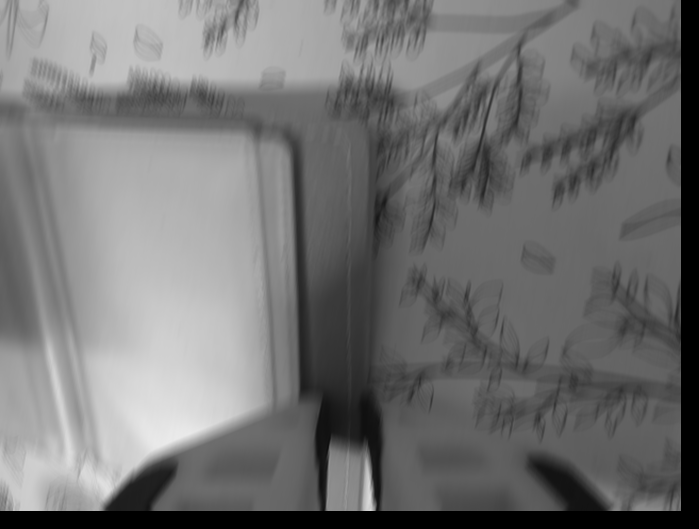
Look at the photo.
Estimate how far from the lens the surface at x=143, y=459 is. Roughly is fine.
12 centimetres.
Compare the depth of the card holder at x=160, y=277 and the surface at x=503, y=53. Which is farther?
The card holder at x=160, y=277.
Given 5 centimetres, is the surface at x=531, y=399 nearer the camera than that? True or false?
False.
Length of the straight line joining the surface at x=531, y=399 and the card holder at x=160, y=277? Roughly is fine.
8 centimetres.
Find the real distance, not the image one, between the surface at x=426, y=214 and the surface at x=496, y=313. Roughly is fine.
2 centimetres.
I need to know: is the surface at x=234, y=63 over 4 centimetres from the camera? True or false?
True.
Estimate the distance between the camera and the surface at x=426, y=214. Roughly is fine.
8 centimetres.
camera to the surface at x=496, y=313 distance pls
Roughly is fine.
8 centimetres.
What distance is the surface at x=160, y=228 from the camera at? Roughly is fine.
9 centimetres.
